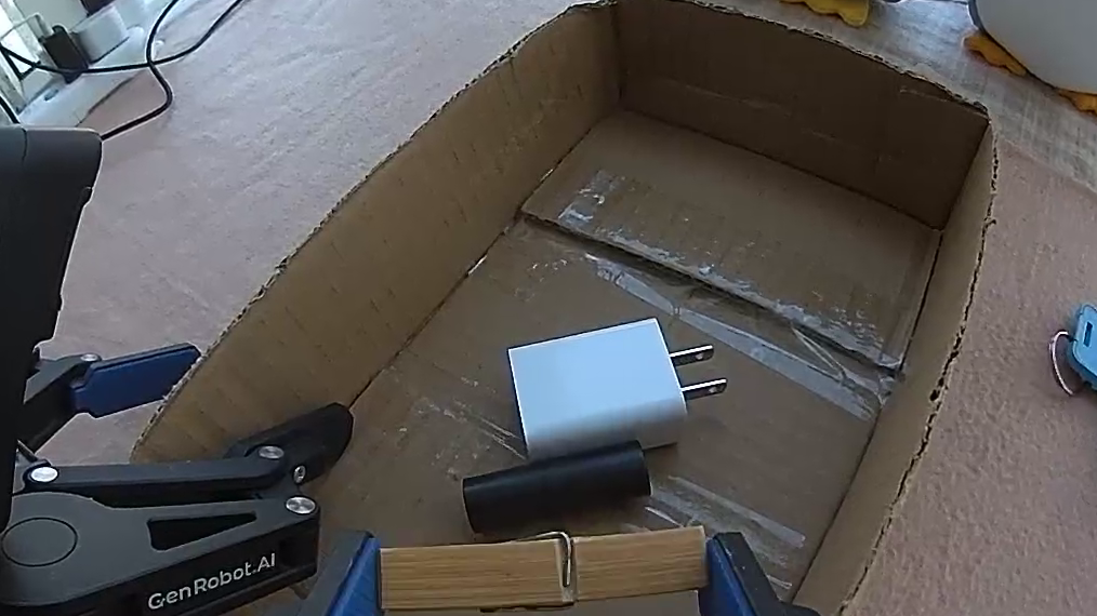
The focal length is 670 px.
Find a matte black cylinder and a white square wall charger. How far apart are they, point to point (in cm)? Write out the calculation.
Matte black cylinder: pixel (556, 483), depth ≈ 18.0 cm
White square wall charger: pixel (600, 399), depth ≈ 18.5 cm
Gap in the image plane ≈ 2.6 cm
Depth gap = 18.5 − 18.0 = 0.5 cm
Total distance = √(gap in the image plane² + depth gap²) = √(2.6² + 0.5²) = 2.6 cm
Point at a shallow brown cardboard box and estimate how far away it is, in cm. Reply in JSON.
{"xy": [964, 269], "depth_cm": 15.8}
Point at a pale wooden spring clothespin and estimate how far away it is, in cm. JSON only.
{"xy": [537, 571], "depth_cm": 10.9}
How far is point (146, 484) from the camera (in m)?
0.137
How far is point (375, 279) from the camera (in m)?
0.211
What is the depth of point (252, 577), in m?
0.132
